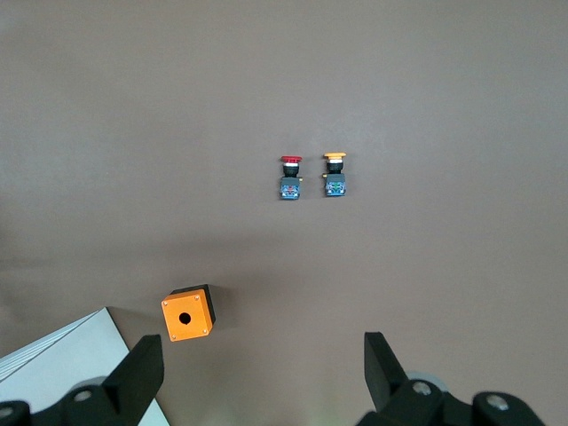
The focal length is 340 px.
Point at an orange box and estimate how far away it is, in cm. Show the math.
Location: (188, 306)
Opposite edges: (165, 318), (212, 308)
Span in the image = sqrt((212 - 165)^2 + (318 - 308)^2) = 48 px
Actual span: about 8.4 cm
Distance from the camera = focal length * actual span / span in the image = 340 * 8.4 / 48 = 59.5 cm
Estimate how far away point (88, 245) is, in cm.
66.5
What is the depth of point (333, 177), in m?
0.618
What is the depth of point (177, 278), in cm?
67.0
